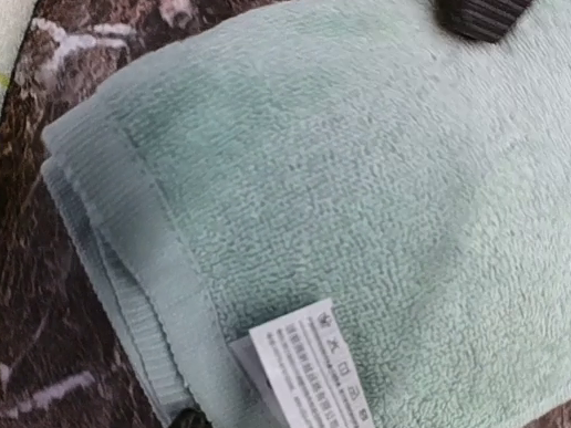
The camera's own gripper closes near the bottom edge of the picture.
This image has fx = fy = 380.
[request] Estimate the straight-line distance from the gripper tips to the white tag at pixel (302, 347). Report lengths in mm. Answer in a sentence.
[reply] From the fingertips, the distance to the white tag at pixel (302, 347) comes to 34mm.
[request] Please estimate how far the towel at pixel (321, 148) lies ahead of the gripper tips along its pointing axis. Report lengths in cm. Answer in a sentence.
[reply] The gripper's remaining advance to be level with the towel at pixel (321, 148) is 2.4cm.
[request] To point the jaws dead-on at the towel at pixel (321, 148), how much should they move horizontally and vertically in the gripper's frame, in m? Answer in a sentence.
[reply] The alignment correction needed for the towel at pixel (321, 148) in the gripper's frame is 0.012m right and 0.067m up.
